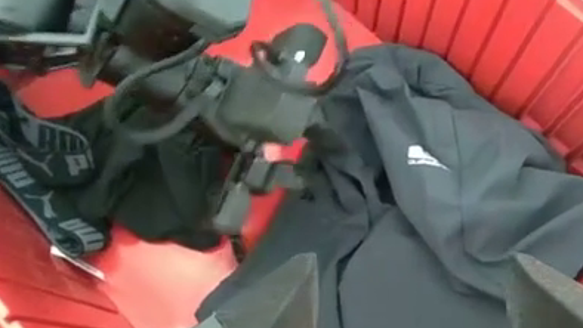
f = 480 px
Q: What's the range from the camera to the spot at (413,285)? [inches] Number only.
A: 15.3
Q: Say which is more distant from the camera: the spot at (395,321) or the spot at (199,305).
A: spot at (199,305)
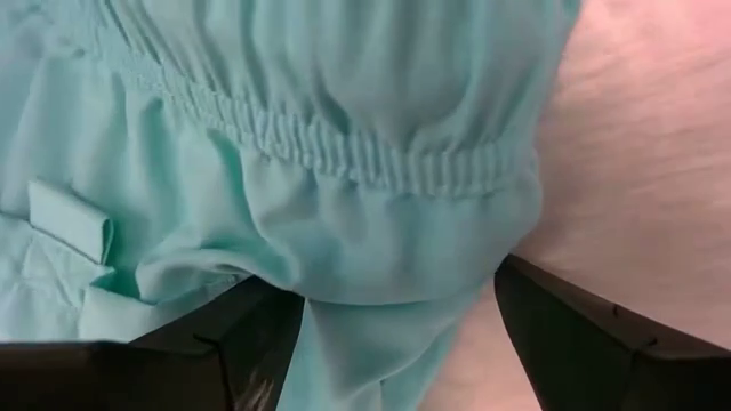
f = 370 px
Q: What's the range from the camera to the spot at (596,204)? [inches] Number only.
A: 3.5
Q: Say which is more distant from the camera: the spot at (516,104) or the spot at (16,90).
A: spot at (16,90)
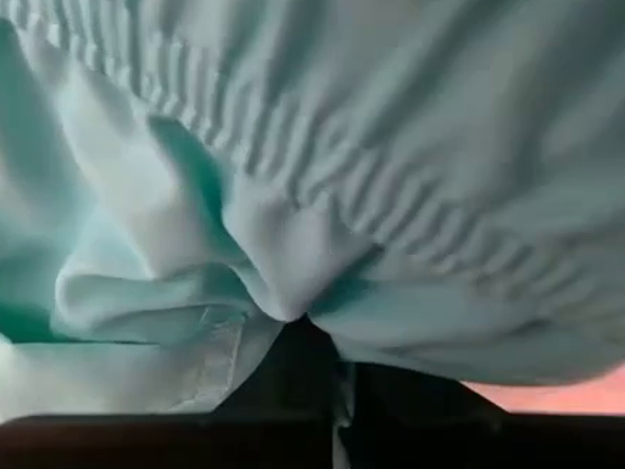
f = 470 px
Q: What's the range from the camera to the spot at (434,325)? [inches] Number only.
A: 3.2
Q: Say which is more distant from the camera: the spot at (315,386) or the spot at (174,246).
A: spot at (174,246)
